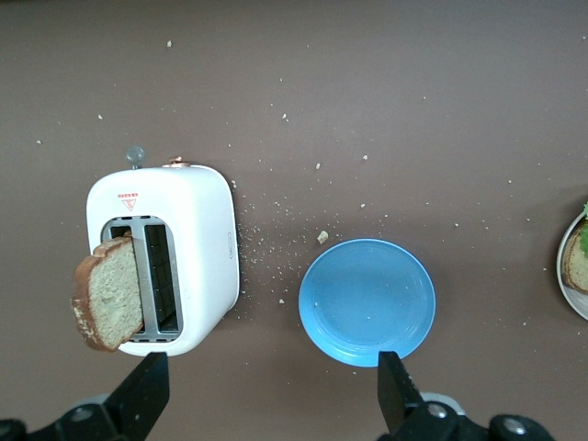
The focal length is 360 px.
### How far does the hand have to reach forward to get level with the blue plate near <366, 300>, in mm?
Still 368 millimetres.

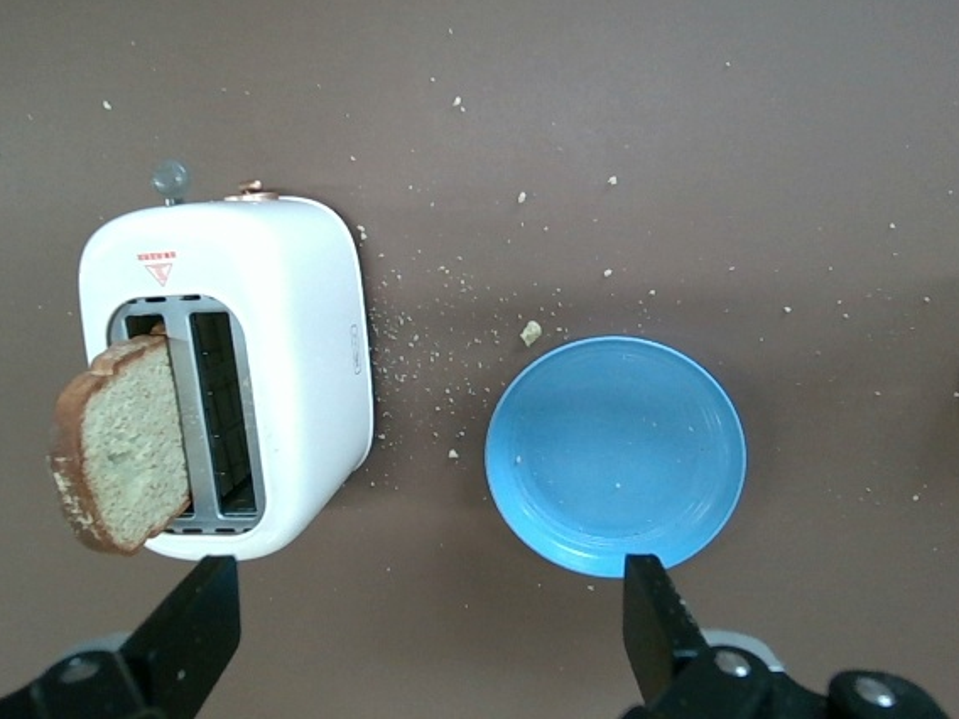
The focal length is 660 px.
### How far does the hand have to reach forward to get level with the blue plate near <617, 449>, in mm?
Still 351 millimetres.

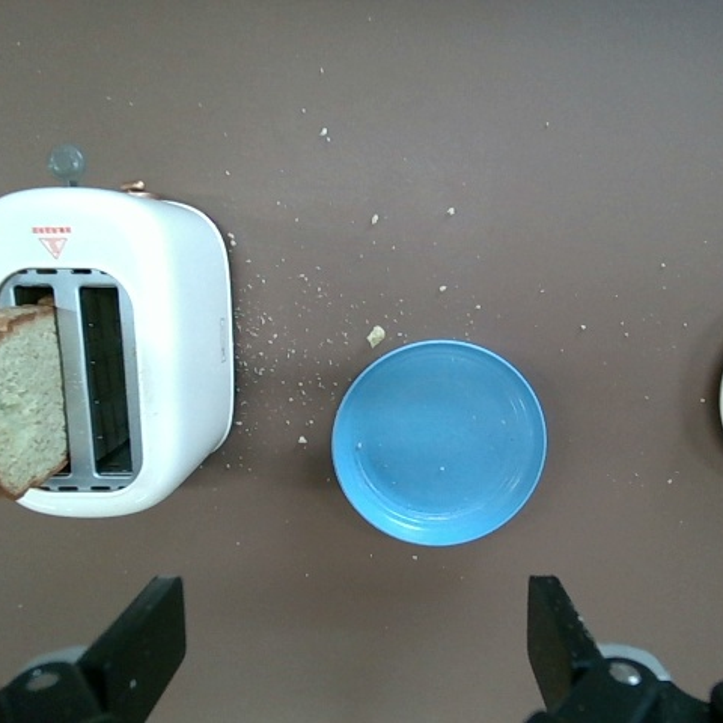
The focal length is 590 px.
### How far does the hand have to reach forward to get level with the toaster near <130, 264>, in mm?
Still 211 millimetres.

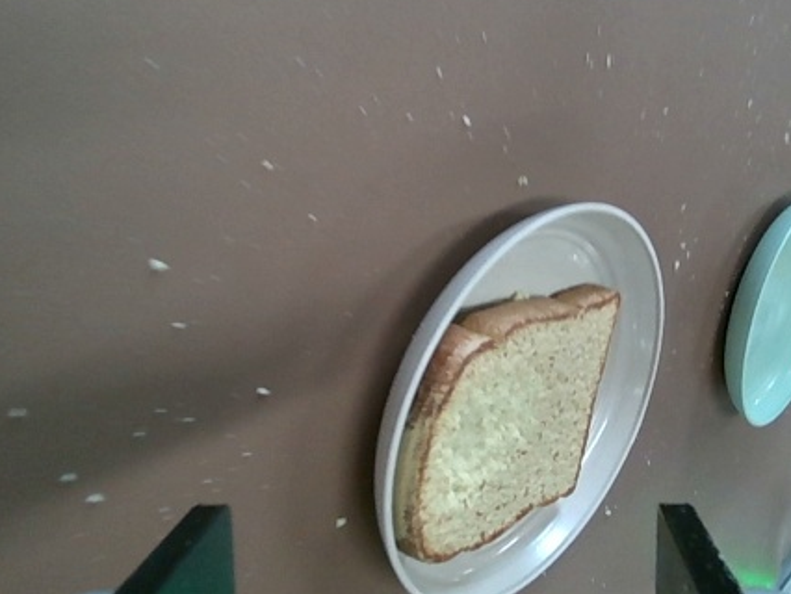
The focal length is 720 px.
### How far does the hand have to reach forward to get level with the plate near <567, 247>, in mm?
Still 186 millimetres.

